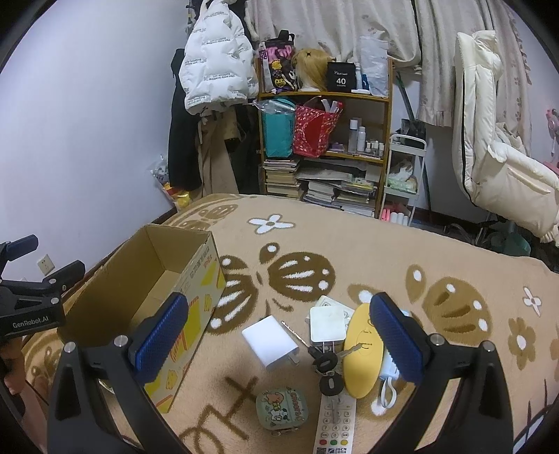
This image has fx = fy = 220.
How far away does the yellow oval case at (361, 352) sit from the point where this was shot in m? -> 0.230 meters
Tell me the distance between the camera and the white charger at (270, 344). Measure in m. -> 0.249 meters
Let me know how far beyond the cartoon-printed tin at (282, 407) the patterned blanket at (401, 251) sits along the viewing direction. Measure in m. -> 0.232 meters
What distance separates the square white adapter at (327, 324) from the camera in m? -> 0.256 meters
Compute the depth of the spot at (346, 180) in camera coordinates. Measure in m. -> 1.131 meters
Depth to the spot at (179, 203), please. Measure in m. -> 1.226 meters
